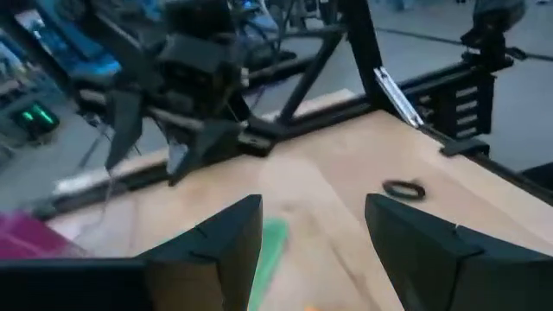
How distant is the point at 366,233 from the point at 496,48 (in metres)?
0.518

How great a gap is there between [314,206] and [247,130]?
0.209 metres

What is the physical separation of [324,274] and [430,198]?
0.176m

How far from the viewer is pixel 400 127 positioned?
52.1 cm

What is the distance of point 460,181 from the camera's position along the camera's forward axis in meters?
0.381

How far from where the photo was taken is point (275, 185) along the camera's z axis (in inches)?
20.00

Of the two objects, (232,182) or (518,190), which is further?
(232,182)

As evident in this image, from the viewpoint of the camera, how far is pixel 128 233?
53.8 cm

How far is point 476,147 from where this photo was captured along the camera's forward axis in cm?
41.4

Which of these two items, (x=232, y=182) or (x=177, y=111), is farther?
(x=232, y=182)

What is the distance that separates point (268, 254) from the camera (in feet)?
1.282

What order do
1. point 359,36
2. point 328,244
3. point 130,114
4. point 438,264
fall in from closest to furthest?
point 438,264 < point 130,114 < point 328,244 < point 359,36

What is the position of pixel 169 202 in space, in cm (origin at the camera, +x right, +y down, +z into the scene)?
(-22.5, 8.8, 57.6)

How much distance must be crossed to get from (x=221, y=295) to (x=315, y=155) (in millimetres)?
486

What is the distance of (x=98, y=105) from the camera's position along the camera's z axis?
0.272 metres

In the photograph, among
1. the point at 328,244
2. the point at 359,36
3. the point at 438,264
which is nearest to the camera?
the point at 438,264

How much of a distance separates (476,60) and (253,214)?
0.712 m

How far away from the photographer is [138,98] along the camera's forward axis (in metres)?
0.261

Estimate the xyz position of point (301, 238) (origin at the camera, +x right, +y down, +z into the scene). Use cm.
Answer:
(3.2, 11.1, 39.4)

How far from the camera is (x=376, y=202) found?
0.099m

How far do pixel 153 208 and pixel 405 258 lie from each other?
1.917 ft

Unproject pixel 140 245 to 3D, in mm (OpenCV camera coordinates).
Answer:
(-248, 154, 498)

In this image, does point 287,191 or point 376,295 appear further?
point 287,191
